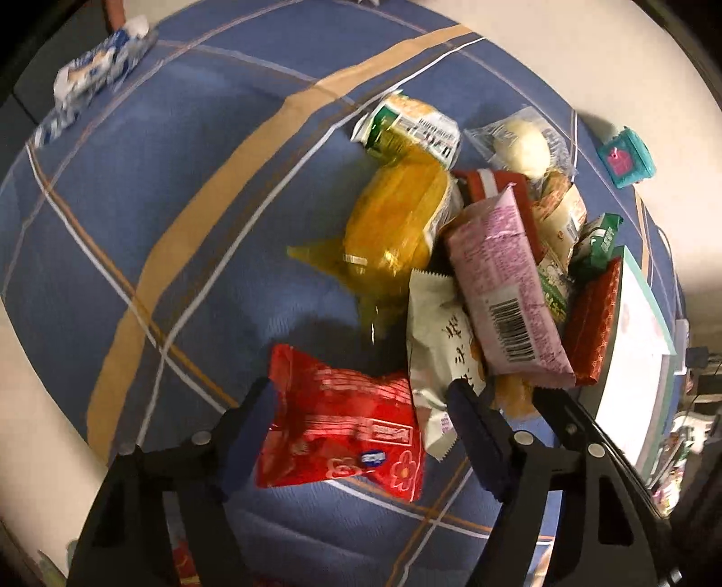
**Question:** What's the depth of pixel (403, 271) in this frame? [m]
**Answer:** 0.13

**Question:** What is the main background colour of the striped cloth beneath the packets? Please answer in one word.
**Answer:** Blue

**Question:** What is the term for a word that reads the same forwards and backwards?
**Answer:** A palindrome

**Question:** Is pixel (392, 215) more in the foreground than pixel (385, 503)? (Y/N)
**Answer:** Y

**Question:** distance camera the red snack packet located at (341, 440)
[m]
**Answer:** 0.11

**Question:** Compute the depth of pixel (201, 125) in camera coordinates. [m]
**Answer:** 0.17

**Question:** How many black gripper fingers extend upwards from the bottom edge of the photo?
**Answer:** Two fingers

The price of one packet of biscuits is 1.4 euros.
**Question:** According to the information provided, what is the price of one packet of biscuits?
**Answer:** The price of one packet of biscuits is 1.4 euros.

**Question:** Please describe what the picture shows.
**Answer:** The picture shows a black gripper above a striped cloth on which assorted wrapped packets are lying.

